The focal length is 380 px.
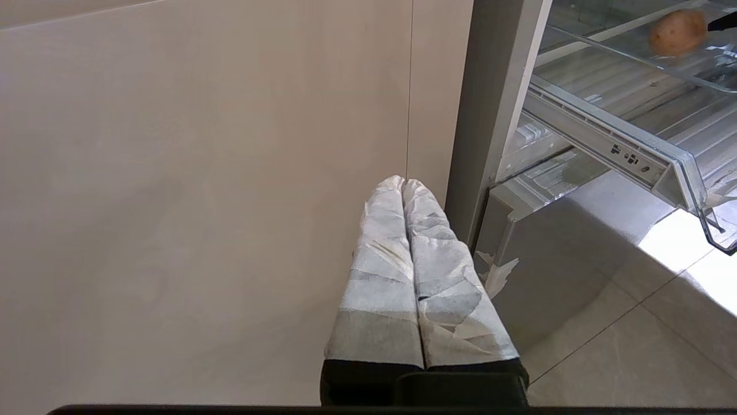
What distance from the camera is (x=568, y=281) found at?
0.754 m

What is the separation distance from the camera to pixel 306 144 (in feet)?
0.977

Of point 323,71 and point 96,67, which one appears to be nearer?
point 96,67

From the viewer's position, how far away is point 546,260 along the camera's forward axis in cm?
58.2

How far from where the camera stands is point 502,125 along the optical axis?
409 millimetres

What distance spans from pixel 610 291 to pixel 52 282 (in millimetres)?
1297

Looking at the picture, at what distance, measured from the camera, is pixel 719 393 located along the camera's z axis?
0.941 metres

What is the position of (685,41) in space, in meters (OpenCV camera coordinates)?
(0.455, -0.248, 0.534)

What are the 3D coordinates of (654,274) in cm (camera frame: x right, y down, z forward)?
(88.4, 19.1, 114.9)

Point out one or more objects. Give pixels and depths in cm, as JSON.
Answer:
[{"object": "beige cabinet door", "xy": [201, 201], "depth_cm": 27.2}]

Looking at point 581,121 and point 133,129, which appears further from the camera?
point 581,121

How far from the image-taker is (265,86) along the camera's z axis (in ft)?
0.823

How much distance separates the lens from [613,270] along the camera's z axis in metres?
0.936

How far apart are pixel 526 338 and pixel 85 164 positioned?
946mm

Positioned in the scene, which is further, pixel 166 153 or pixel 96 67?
pixel 166 153

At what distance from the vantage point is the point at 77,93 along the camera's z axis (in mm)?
194

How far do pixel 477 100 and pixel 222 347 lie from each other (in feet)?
1.221

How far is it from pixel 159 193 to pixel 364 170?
0.175 m
